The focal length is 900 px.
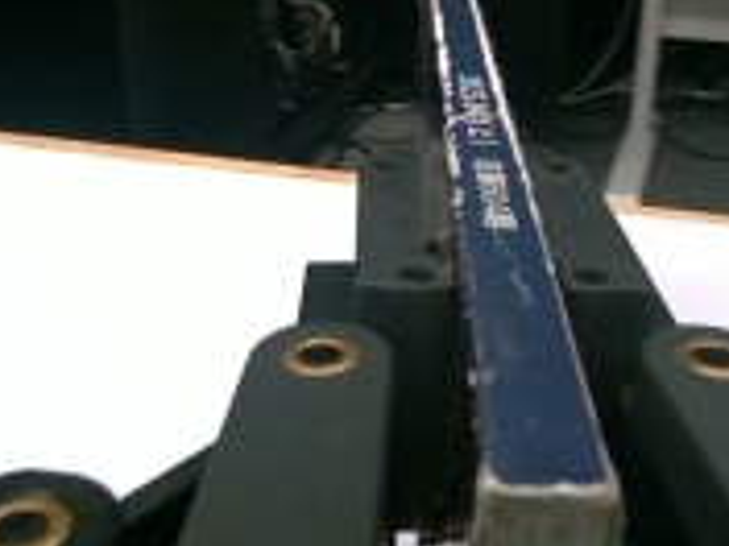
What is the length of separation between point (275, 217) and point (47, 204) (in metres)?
0.13

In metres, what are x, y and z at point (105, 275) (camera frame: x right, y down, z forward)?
(-0.122, 0.000, 0.433)

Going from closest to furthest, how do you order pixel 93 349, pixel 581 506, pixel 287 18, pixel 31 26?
pixel 581 506 < pixel 93 349 < pixel 31 26 < pixel 287 18

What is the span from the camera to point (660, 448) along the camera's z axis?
6.9cm

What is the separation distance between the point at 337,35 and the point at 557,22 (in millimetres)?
533

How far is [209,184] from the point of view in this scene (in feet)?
1.65

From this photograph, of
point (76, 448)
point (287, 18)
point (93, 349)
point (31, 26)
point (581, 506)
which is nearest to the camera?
point (581, 506)

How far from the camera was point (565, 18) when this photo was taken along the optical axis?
1572mm

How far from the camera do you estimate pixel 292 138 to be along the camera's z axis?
1804 millimetres

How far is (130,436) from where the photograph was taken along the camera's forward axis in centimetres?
34.5

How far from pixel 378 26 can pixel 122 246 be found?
1.67m

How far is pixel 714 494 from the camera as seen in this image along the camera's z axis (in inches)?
2.42

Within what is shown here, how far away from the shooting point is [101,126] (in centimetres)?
152.0

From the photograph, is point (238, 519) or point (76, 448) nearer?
point (238, 519)

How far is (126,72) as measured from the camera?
148.0cm

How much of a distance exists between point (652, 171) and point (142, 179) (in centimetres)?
146.0

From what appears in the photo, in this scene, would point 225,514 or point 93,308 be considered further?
point 93,308

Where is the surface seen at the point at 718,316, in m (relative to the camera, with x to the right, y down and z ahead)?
(0.150, 0.018, 0.381)

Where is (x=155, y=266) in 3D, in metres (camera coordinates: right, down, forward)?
(-0.100, -0.004, 0.437)

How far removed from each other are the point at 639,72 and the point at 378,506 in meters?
1.83

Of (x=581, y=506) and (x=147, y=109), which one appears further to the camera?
(x=147, y=109)

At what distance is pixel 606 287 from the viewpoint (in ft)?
0.27
